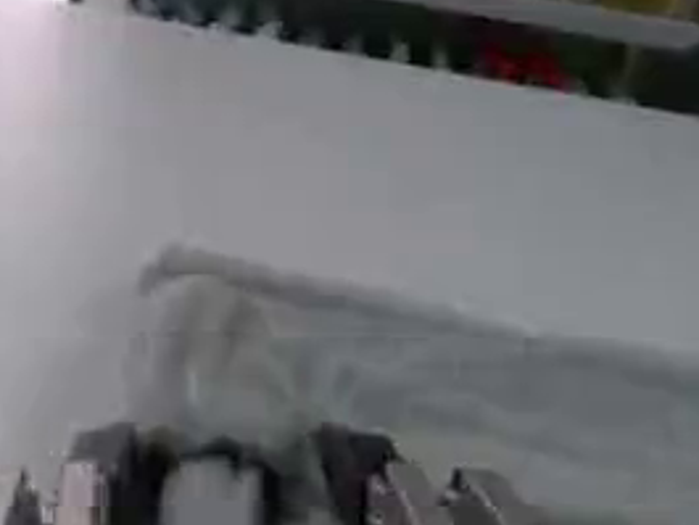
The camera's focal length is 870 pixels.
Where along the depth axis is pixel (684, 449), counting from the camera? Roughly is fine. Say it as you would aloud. Two hundred eighty-nine millimetres
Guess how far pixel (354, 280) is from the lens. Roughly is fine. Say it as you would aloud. Three hundred forty millimetres
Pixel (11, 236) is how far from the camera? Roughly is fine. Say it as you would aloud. Three hundred eleven millimetres
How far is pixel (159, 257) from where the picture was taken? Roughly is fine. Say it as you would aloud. Three hundred eighteen millimetres
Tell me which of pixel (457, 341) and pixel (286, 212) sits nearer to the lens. Pixel (457, 341)
